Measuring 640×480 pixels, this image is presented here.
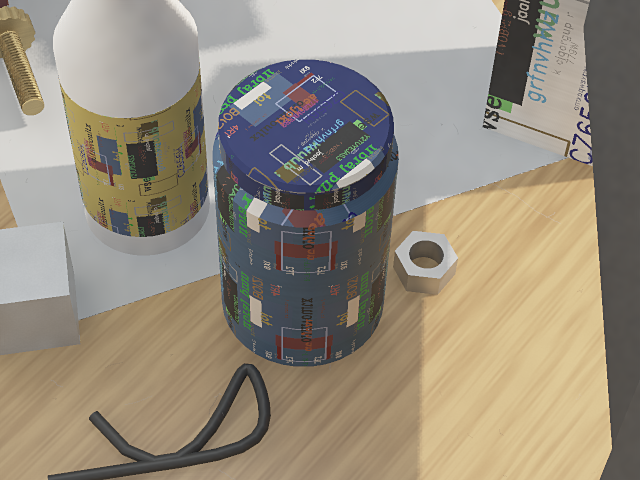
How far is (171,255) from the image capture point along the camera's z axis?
66.0 cm

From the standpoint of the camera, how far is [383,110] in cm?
54.4

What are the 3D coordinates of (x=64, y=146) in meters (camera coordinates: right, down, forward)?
(-0.128, -0.047, 0.698)

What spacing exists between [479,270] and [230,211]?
6.21 inches

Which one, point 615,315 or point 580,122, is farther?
point 580,122

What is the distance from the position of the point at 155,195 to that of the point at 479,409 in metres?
0.173

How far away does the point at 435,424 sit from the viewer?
609 millimetres

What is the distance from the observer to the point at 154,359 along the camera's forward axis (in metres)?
0.626

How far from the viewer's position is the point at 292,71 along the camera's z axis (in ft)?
1.821

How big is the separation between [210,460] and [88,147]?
145mm

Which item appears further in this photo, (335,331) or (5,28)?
(5,28)

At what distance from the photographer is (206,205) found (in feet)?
2.187

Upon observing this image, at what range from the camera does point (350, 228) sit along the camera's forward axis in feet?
1.779

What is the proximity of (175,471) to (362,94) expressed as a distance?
0.593 feet

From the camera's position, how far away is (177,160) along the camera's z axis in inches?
24.15

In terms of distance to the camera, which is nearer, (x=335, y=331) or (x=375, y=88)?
(x=375, y=88)

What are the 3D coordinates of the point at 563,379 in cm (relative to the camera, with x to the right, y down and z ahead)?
(10.9, 6.3, 62.4)

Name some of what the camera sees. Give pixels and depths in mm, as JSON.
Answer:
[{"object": "bolt", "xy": [17, 59], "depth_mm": 705}, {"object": "jar", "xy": [304, 210], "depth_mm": 533}]
